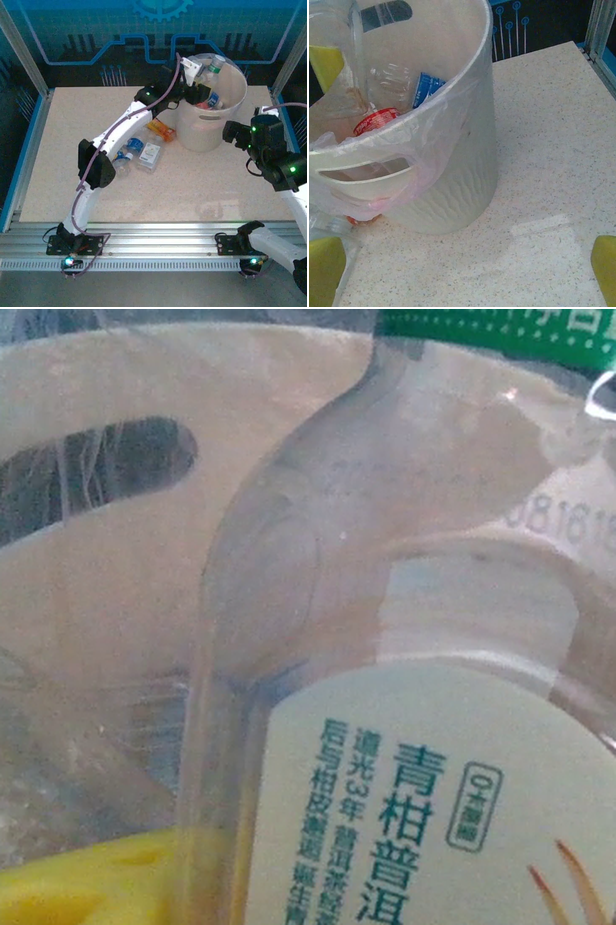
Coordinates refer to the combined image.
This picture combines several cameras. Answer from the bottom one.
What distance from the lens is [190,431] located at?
202 millimetres

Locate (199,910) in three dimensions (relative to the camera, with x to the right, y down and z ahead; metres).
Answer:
(-0.011, 0.031, 0.070)

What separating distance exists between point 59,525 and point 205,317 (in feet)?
0.234

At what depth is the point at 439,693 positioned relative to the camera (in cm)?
5.2

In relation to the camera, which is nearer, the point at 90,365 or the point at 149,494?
the point at 90,365

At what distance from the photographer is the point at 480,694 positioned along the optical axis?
0.169ft

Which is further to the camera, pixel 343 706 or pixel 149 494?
pixel 149 494

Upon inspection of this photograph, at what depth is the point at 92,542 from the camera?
0.208m

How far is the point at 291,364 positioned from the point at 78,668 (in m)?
0.121

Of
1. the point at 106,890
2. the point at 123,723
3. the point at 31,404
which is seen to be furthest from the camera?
the point at 123,723

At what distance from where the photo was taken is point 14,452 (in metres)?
0.174

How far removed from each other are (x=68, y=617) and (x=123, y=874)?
154 mm

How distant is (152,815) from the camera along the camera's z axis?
0.221m

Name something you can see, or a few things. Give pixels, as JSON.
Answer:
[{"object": "clear plastic bottle", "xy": [525, 627]}]

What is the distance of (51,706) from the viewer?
0.223 meters

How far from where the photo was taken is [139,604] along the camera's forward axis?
0.235 meters

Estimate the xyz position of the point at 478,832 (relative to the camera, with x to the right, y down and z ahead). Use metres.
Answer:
(0.014, 0.018, 0.052)
